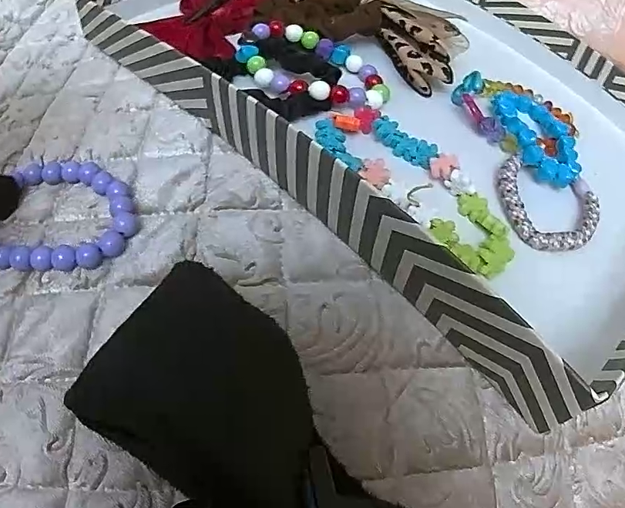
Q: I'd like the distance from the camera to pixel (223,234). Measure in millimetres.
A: 175
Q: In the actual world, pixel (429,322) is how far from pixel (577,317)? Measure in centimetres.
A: 6.5
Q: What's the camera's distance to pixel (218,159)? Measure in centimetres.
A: 19.9
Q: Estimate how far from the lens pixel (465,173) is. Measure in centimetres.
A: 20.7
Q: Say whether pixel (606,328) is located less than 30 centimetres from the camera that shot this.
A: yes
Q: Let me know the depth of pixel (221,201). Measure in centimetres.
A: 18.4
